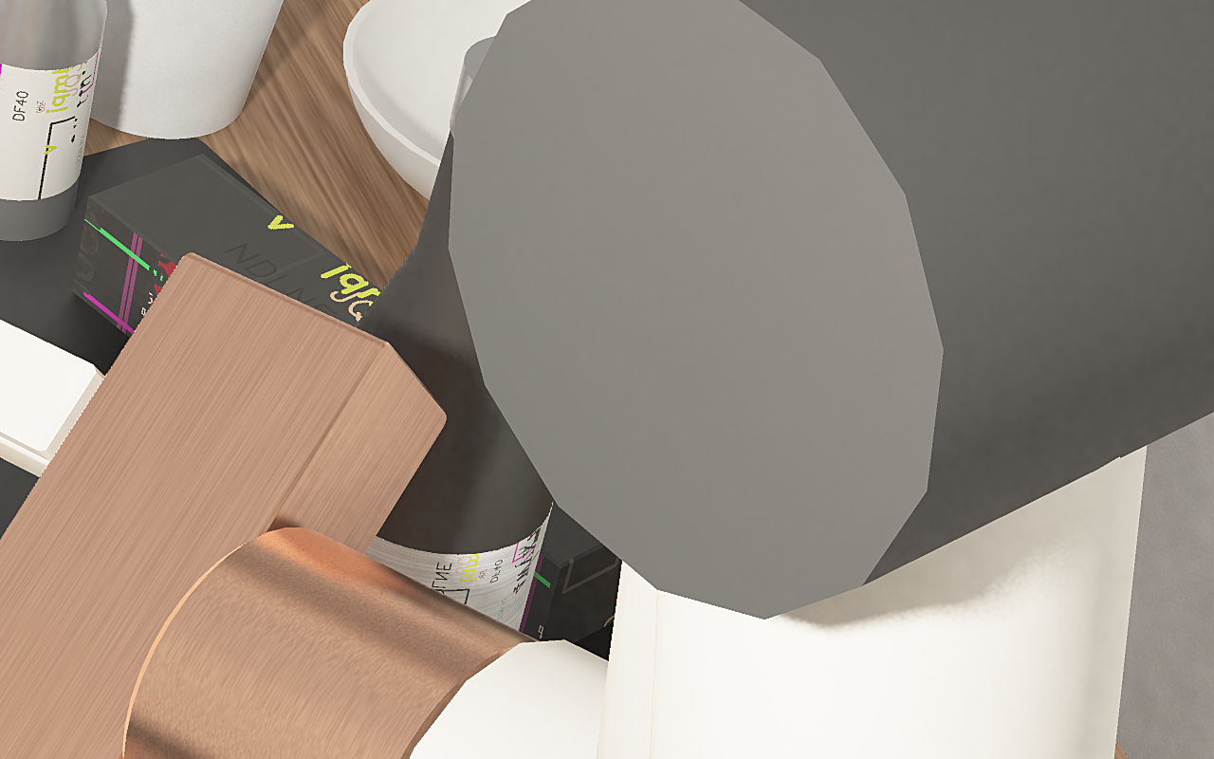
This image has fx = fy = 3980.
[request] How far away from the viewer does pixel (375, 207) sit?
[reply] The depth is 124.5 cm.
[request] Is pixel (974, 753) farther from the camera than pixel (325, 268), or is it the other way around?
[reply] Pixel (325, 268), by depth.
[request] What's the distance to pixel (186, 1) from the camera position?
[reply] Somewhere near 120.9 cm.
[request] Pixel (2, 77) — depth?
[reply] Looks like 115.3 cm.
[request] Who's closer to the camera, pixel (549, 529) or pixel (1010, 302)?
[reply] pixel (1010, 302)
[request] how far between pixel (375, 207) and pixel (1010, 302)
[reply] That's roughly 69.9 cm.
[request] In the actual world, pixel (325, 268) is how far from pixel (2, 77)?
[reply] About 10.9 cm apart.
